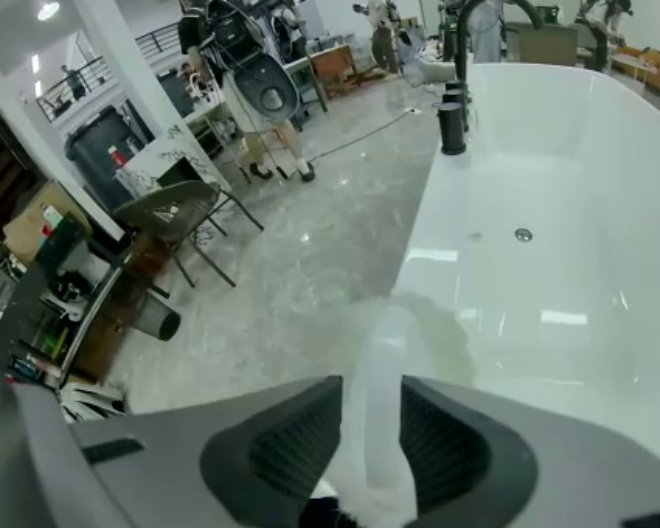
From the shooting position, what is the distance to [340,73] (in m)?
3.20

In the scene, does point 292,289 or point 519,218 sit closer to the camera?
point 519,218

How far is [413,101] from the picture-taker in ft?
6.97

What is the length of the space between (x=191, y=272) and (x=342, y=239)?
1133 mm

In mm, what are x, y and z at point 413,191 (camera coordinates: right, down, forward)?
(452, -401, 1198)

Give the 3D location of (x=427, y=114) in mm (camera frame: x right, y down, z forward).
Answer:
(852, -1392, 1808)

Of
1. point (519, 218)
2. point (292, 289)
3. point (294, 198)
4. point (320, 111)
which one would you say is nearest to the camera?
point (519, 218)

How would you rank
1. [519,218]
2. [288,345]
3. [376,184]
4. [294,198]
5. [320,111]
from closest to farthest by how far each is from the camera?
[519,218] < [288,345] < [376,184] < [294,198] < [320,111]

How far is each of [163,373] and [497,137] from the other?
7.009 feet

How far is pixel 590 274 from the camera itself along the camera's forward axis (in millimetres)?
466

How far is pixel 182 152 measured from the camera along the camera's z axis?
1.47 metres

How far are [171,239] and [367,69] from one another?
4460 millimetres

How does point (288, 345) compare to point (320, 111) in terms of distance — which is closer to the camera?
point (288, 345)

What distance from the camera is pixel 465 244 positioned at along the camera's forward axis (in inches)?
10.12

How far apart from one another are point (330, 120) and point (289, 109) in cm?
148.3

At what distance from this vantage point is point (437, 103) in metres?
1.91

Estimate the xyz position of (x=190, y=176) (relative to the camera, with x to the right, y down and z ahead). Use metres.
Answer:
(-1.020, -0.620, 1.560)

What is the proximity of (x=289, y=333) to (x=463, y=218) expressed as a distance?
847 mm

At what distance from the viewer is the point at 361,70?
353.5 centimetres

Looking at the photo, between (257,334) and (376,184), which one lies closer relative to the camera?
(257,334)

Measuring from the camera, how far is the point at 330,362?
82.4cm

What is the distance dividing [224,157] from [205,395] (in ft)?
7.15

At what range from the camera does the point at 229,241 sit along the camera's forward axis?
1626 millimetres
